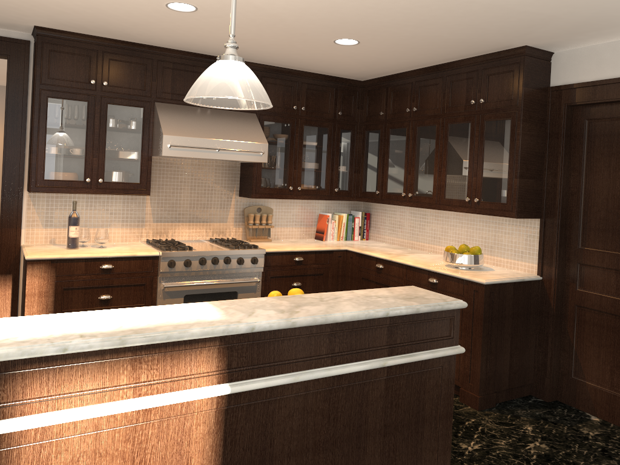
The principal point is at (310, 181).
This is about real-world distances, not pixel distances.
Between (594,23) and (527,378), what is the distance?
100 inches

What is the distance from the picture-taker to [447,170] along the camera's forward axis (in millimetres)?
4505

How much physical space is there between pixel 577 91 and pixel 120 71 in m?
3.51

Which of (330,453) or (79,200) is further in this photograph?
(79,200)

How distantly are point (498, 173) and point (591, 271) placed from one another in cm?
94

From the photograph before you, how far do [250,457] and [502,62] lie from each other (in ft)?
11.1

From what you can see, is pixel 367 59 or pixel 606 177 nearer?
pixel 606 177

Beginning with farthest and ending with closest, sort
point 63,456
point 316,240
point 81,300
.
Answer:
point 316,240 > point 81,300 > point 63,456

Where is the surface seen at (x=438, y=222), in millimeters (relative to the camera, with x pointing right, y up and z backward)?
(1193, -377, -4978)

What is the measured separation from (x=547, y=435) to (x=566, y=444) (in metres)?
0.13

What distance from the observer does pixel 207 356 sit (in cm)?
163

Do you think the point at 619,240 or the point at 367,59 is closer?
the point at 619,240

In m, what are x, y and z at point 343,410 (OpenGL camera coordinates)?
(0.12, -0.81, -1.90)

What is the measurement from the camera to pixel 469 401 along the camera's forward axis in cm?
378

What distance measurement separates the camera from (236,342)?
1.67m

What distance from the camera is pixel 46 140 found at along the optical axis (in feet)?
13.4

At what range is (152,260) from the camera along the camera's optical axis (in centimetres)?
422

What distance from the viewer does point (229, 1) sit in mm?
3212

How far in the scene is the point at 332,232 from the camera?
5579 millimetres

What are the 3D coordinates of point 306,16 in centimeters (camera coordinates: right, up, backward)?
(-3, 106, -342)

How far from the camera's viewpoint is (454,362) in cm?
216

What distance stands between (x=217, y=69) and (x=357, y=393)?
1252 millimetres

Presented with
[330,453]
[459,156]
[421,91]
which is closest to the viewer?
[330,453]
